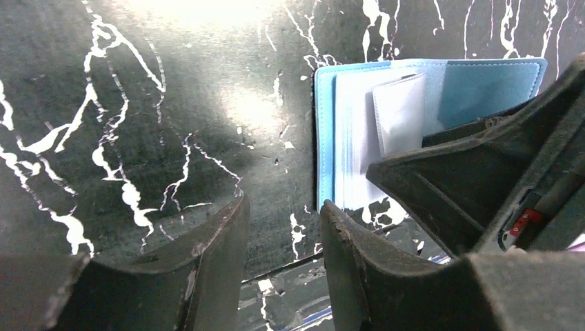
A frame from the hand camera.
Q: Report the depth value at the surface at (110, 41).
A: 13.7 cm from the camera.
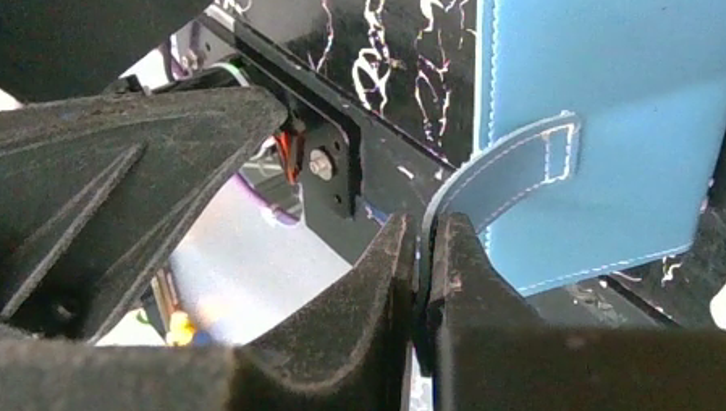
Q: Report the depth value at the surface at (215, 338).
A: 82.8 cm from the camera.
